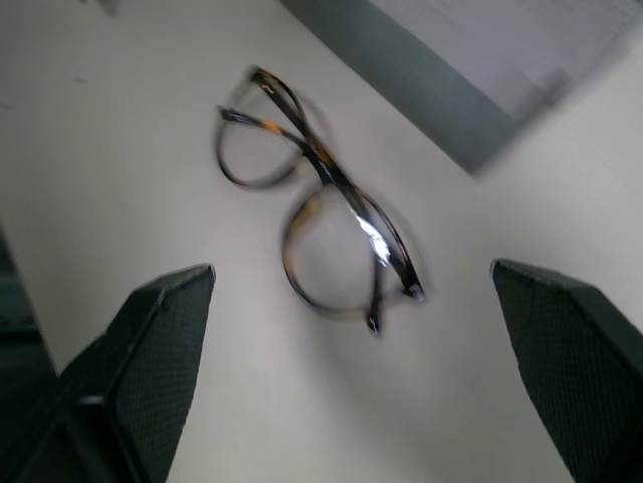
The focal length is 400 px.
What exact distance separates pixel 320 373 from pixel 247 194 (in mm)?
85

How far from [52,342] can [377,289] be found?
5.33 inches

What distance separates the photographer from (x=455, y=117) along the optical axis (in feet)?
0.565

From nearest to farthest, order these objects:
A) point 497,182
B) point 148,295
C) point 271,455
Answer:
point 148,295 → point 271,455 → point 497,182

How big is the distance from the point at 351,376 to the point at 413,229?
67 millimetres

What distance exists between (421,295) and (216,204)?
9.8cm

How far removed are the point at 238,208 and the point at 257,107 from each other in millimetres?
56

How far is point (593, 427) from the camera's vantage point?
0.065 m

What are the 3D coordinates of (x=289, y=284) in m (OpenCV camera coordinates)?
(-0.012, 0.018, 0.167)

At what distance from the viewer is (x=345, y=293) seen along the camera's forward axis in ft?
0.541

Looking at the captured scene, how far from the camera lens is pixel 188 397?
0.081 metres

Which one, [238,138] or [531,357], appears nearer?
[531,357]

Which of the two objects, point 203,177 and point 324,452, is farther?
point 203,177

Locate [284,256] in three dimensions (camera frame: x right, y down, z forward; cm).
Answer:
(-1.4, 0.7, 17.1)

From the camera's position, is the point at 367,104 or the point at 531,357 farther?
the point at 367,104

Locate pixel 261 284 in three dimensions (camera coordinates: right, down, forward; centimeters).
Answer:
(-2.3, 1.8, 16.7)

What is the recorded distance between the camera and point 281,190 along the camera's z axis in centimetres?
18.3

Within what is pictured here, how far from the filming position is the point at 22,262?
174 mm

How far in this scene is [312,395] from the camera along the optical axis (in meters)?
0.150

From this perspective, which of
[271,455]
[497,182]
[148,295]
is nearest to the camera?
[148,295]

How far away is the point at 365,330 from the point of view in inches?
6.25

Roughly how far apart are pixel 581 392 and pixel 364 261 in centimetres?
10.6

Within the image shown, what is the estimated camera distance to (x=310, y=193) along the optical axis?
182mm
